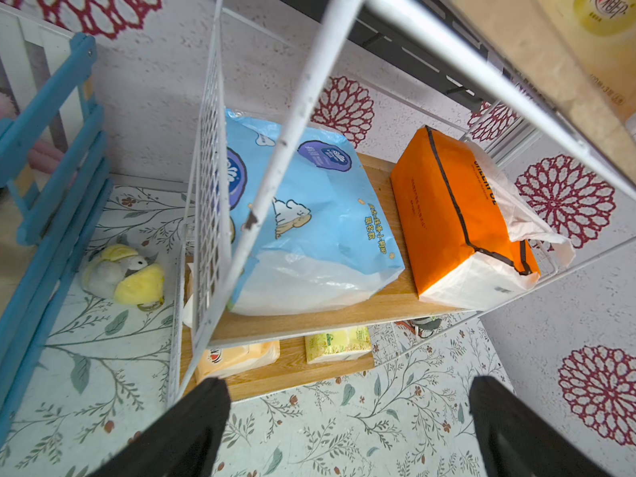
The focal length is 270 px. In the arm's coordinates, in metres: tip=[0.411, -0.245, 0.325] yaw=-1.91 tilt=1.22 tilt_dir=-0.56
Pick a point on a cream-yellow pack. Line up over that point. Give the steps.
Cream-yellow pack: at (341, 345)
Going straight down, the gripper lands at: (208, 449)
Gap right in the image ≈ 0.131 m
Gap up in the image ≈ 0.114 m
Image right, in the arm's axes = (cos(yaw), sin(yaw)) = (cos(-1.91), sin(-1.91)) = (-0.333, -0.943)
Image up, in the arm's axes = (-sin(yaw), cos(yaw)) = (0.943, -0.333)
Move = gap right * image right + gap up * image up = 0.131 * (-0.333, -0.943) + 0.114 * (0.943, -0.333) = (0.064, -0.161) m
Goal = tip + move = (0.411, -0.245) + (0.064, -0.161) = (0.475, -0.406) m
Distance to move = sqrt(0.064^2 + (-0.161)^2) = 0.173 m
Lined up already (within 0.02 m)? 0.173 >= 0.02, so no
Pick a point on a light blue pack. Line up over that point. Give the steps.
Light blue pack: at (325, 256)
Going straight down, the gripper lands at: (208, 449)
Gap right in the image ≈ -0.007 m (measured parallel to the ground, though from here the point appears right of the landing spot)
Gap up in the image ≈ 0.065 m
Image right, in the arm's axes = (cos(yaw), sin(yaw)) = (cos(-1.91), sin(-1.91)) = (-0.333, -0.943)
Image up, in the arm's axes = (-sin(yaw), cos(yaw)) = (0.943, -0.333)
Move = gap right * image right + gap up * image up = -0.007 * (-0.333, -0.943) + 0.065 * (0.943, -0.333) = (0.064, -0.015) m
Goal = tip + move = (0.411, -0.245) + (0.064, -0.015) = (0.475, -0.260) m
Distance to move = sqrt(0.064^2 + (-0.015)^2) = 0.066 m
Lined up already (within 0.02 m)? 0.066 >= 0.02, so no
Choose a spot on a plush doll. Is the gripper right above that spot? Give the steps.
Plush doll: at (119, 276)
Going straight down, the gripper lands at: (208, 449)
Gap right in the image ≈ -0.147 m
Gap up in the image ≈ 0.140 m
Image right, in the arm's axes = (cos(yaw), sin(yaw)) = (cos(-1.91), sin(-1.91)) = (-0.333, -0.943)
Image up, in the arm's axes = (-sin(yaw), cos(yaw)) = (0.943, -0.333)
Move = gap right * image right + gap up * image up = -0.147 * (-0.333, -0.943) + 0.140 * (0.943, -0.333) = (0.181, 0.092) m
Goal = tip + move = (0.411, -0.245) + (0.181, 0.092) = (0.592, -0.153) m
Distance to move = sqrt(0.181^2 + 0.092^2) = 0.203 m
Lined up (within 0.02 m)? 0.203 >= 0.02, so no
